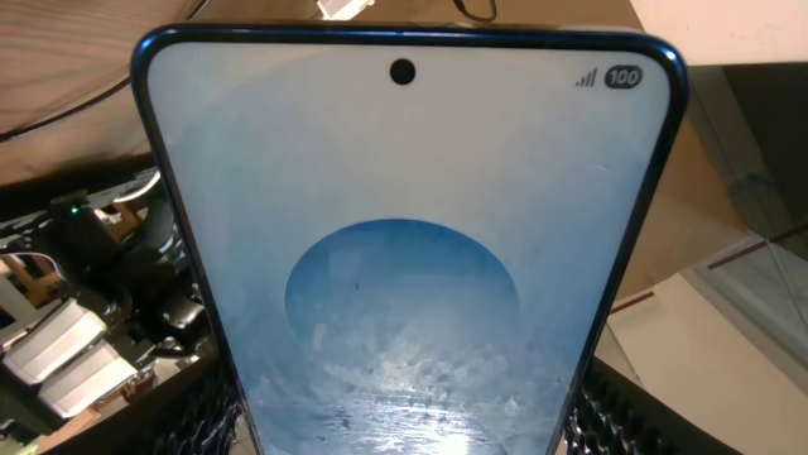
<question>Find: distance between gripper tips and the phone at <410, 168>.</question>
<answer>The straight-line distance between the gripper tips and the phone at <410, 168> is 5.1 centimetres.</answer>
